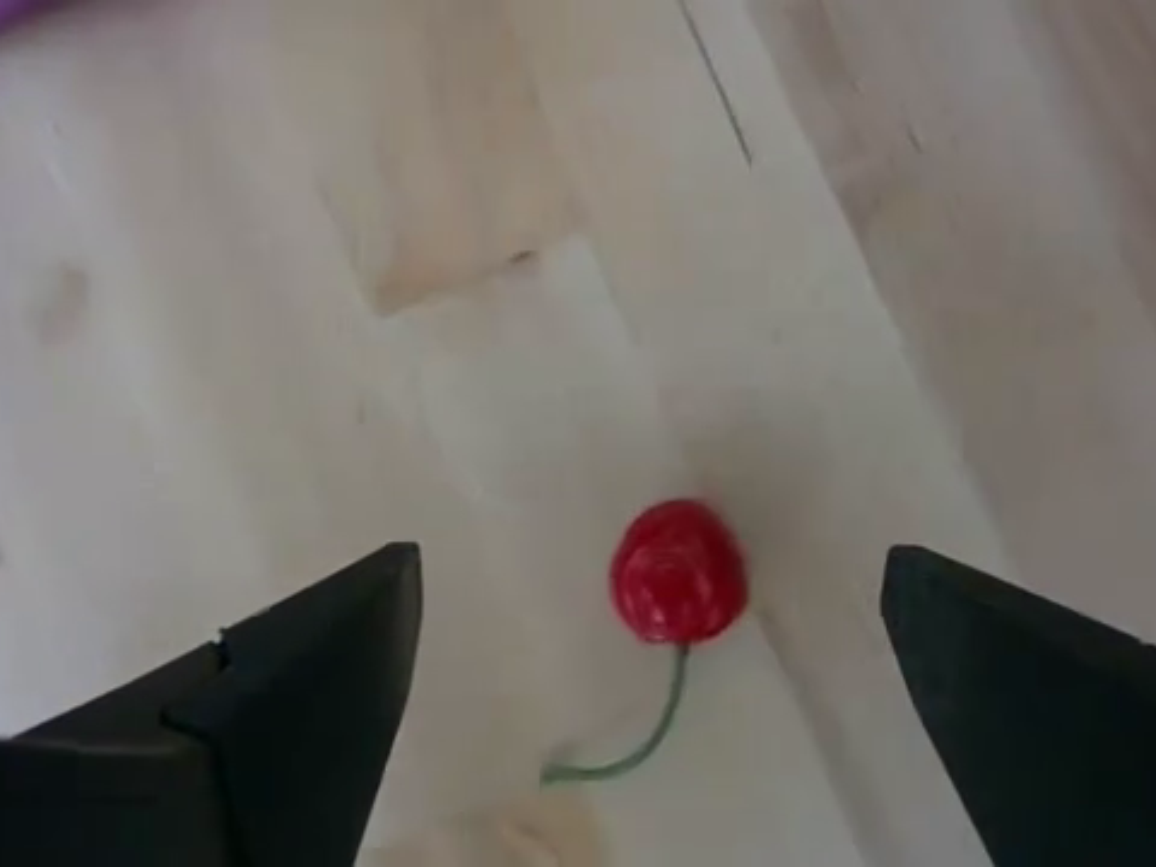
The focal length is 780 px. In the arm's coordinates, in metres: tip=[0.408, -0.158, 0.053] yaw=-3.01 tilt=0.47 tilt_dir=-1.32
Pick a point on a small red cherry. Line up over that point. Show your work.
Small red cherry: at (675, 574)
Going straight down, the gripper lands at: (653, 569)
Error right in the picture ≈ 0.004 m
Error up in the picture ≈ -0.002 m
Picture right, in the arm's axes = (cos(yaw), sin(yaw)) = (cos(-3.01), sin(-3.01)) = (-0.991, -0.131)
Picture up, in the arm's axes = (-sin(yaw), cos(yaw)) = (0.131, -0.991)
Move = error right * picture right + error up * picture up = 0.004 * (-0.991, -0.131) + (-0.002) * (0.131, -0.991) = (-0.004, 0.001) m
New position = tip + move = (0.408, -0.158) + (-0.004, 0.001) = (0.404, -0.157) m
Distance to move = sqrt((-0.004)^2 + 0.001^2) = 0.004 m
Lined up before moving (within 0.02 m)? 0.004 < 0.02, so yes
